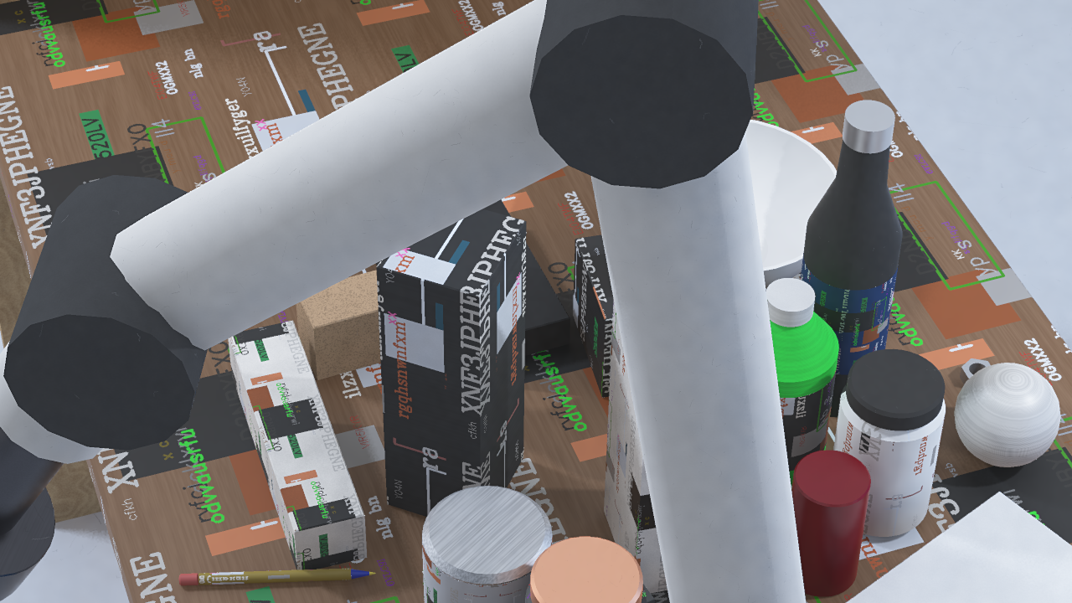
**Question:** How far does the ball near [1007, 414] lie from the point of view of this shot, in feet?
**Answer:** Approximately 5.1 feet.

**Question:** I want to know how far the jar near [893, 435] is from the camera. Give it in feet.
**Answer:** Approximately 4.9 feet.

**Question:** What is the direct line distance between the pen near [271, 576] and the jar near [893, 435], in feet?
**Answer:** Approximately 1.3 feet.

**Question:** Between the spot at [368, 271] and the ball near [1007, 414], how far is it, in feet?
**Answer:** Approximately 1.5 feet.

**Question:** Can you tell how far the spot at [368, 271] is from the camera, in feet?
**Answer:** Approximately 5.6 feet.

